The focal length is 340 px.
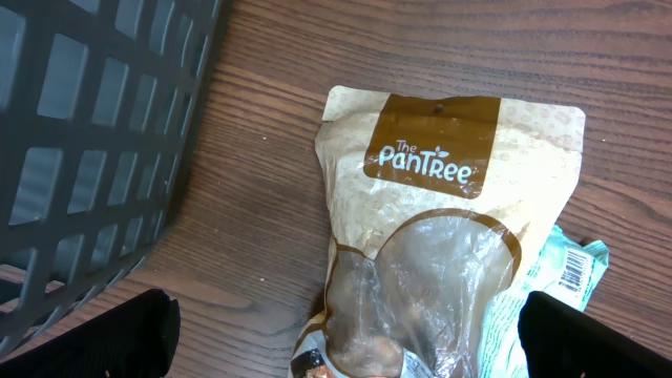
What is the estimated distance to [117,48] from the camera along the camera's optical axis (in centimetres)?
12.8

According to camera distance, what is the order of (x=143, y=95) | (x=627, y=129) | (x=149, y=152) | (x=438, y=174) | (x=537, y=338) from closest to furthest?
(x=537, y=338), (x=143, y=95), (x=149, y=152), (x=438, y=174), (x=627, y=129)

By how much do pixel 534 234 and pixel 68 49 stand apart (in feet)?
0.72

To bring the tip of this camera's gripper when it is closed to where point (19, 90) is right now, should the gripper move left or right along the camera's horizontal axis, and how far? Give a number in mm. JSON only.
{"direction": "left", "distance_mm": 89}

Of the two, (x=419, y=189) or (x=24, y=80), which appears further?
(x=419, y=189)

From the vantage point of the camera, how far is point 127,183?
0.16m

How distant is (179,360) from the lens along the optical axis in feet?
0.88

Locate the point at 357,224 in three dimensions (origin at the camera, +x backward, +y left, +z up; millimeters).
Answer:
(-204, -12, -20)

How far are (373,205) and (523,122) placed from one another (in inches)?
3.84

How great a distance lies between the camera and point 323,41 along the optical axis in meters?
0.24

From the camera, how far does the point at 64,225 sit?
129 millimetres

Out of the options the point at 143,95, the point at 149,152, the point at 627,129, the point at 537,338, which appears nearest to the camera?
the point at 537,338

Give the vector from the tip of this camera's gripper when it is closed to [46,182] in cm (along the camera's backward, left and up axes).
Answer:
(-2.0, 9.8, 3.6)

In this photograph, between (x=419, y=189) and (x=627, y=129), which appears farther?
(x=627, y=129)

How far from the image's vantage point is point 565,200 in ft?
0.59

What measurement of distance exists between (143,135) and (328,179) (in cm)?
10.8

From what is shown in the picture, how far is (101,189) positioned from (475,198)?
0.604 ft

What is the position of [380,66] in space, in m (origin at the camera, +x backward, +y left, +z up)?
(-0.242, -0.031, 0.088)

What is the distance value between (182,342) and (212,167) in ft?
0.46

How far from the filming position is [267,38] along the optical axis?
247 millimetres

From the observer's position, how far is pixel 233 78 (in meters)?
0.25

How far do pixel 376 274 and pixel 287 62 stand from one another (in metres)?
0.16

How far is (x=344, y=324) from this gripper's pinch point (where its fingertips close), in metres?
0.12

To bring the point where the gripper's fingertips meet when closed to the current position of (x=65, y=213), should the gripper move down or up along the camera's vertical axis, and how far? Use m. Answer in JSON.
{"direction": "up", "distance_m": 0.025}

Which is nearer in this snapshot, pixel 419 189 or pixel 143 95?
pixel 143 95

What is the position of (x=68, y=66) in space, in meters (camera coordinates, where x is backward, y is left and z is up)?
(-0.110, 0.087, 0.040)

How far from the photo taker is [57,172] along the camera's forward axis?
11.7 centimetres
